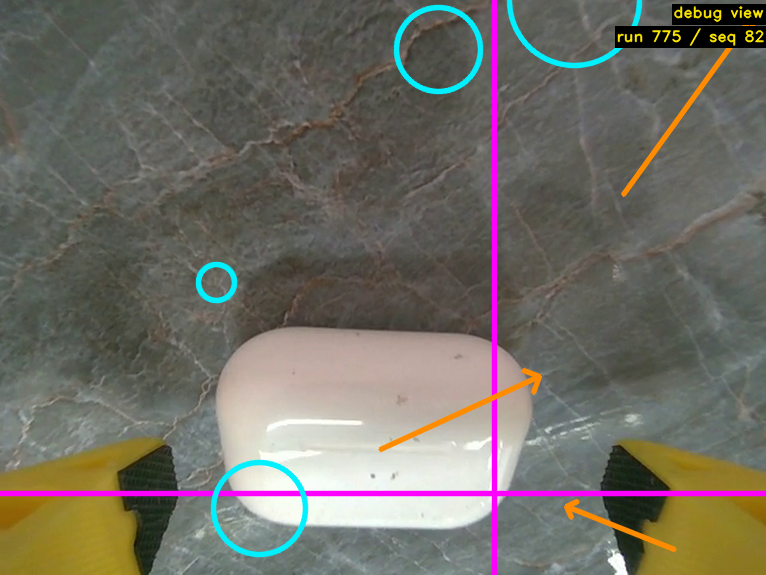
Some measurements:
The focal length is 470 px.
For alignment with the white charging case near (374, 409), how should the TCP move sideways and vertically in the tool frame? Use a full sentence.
The planar move that aligns the end effector with the white charging case near (374, 409) is 0.3 centimeters left and 1.4 centimeters up.

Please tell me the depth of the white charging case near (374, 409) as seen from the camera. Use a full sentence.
The scene depth at the white charging case near (374, 409) is 8.6 centimeters.

